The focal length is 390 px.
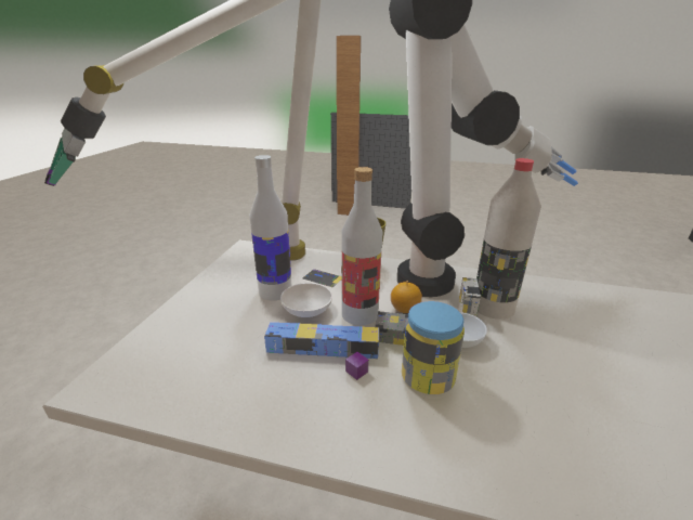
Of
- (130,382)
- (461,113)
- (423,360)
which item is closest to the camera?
(423,360)

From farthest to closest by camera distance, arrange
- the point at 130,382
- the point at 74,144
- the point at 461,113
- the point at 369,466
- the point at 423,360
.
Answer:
1. the point at 74,144
2. the point at 461,113
3. the point at 130,382
4. the point at 423,360
5. the point at 369,466

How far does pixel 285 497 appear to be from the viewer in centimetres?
121.8

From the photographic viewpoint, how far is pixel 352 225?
0.69 m

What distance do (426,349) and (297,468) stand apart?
238 millimetres

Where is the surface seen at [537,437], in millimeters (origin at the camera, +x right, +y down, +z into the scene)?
(269, 249, 553)

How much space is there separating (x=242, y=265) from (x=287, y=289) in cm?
21.7

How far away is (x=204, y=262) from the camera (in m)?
2.57

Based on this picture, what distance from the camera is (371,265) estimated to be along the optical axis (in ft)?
2.36

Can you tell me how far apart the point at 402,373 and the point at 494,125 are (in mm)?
513

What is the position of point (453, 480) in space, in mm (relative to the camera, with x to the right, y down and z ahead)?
(135, 279, 496)

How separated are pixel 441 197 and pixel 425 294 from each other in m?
0.21

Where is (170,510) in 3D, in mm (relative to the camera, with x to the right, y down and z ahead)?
(-530, 755, 1182)

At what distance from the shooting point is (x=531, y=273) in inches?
97.02

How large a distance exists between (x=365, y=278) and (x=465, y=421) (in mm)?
289

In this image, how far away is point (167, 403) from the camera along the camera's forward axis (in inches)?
23.73

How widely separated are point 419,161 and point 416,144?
1.32 inches

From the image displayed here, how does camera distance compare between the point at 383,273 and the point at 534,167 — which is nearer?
the point at 534,167

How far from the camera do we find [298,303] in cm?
83.6

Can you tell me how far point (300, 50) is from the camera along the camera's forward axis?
806 mm

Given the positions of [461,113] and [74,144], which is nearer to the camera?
[461,113]

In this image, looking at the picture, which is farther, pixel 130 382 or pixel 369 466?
pixel 130 382

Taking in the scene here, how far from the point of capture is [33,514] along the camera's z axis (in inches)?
46.15
